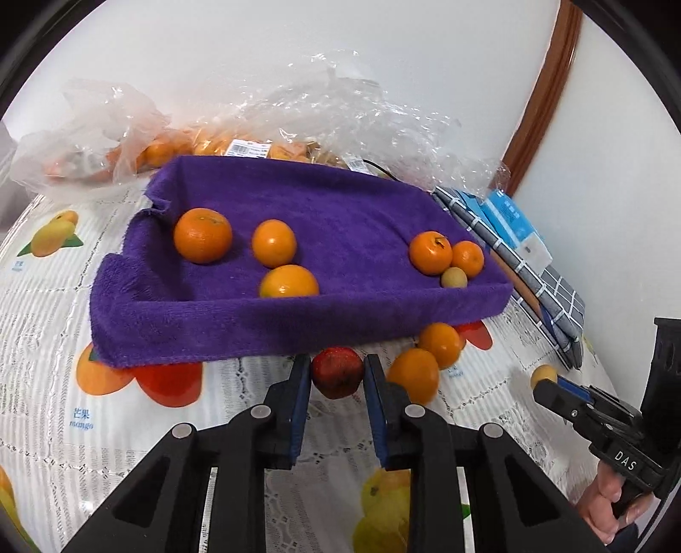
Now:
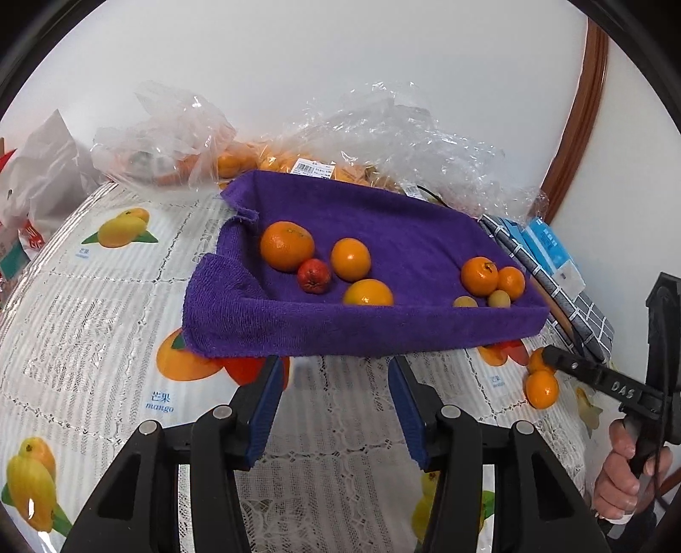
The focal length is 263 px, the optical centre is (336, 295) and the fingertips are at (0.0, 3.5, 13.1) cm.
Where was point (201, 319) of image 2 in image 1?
[105, 327]
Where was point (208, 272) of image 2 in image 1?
[107, 276]
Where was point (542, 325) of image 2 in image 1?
[505, 303]
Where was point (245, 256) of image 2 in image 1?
[157, 251]
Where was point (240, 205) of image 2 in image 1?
[155, 195]
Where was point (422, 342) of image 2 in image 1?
[355, 334]
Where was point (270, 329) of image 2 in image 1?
[172, 334]
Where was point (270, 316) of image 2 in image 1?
[164, 319]
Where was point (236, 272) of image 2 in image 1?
[134, 271]
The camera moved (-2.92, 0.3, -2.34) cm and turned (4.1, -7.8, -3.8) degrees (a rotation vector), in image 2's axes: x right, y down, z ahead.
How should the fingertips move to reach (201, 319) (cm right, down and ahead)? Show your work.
Same point in image 1: (105, 327)
Lens distortion: too large to triangulate
Depth ~ 12.6 cm
Right of the camera ~ -7.1 cm
Down from the camera ~ 1.3 cm
From the fingertips = (right, down, depth) - fingertips = (-7.1, 1.3, 12.6) - (0.0, 3.5, 13.1) = (-7.1, -2.2, -0.5) cm
Between the fingers? no
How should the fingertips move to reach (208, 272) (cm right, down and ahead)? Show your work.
Same point in image 1: (107, 276)
Lens distortion: too large to triangulate
Depth ~ 12.7 cm
Right of the camera ~ -6.8 cm
Down from the camera ~ -1.2 cm
From the fingertips = (right, down, depth) - fingertips = (-6.8, -1.2, 12.7) - (0.0, 3.5, 13.1) = (-6.8, -4.7, -0.4) cm
Between the fingers? no
